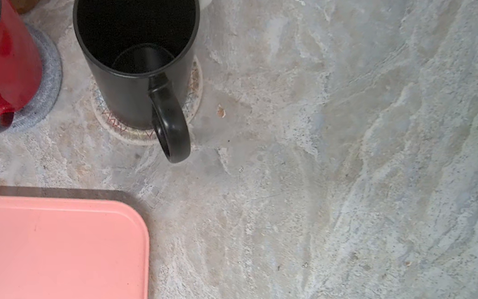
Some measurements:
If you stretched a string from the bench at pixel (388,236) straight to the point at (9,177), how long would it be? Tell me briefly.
~0.347 m

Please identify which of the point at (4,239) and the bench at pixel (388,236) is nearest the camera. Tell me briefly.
the point at (4,239)

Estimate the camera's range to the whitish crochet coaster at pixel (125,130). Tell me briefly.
0.276 m.

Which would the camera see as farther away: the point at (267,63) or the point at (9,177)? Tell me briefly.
The point at (267,63), it's more distant.

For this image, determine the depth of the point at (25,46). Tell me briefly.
0.228 m or so.

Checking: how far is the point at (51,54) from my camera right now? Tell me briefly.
About 0.279 m.

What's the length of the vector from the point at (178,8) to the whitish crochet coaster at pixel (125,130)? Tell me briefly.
0.104 m or so.

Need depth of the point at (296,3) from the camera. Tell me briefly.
I'd estimate 0.349 m.

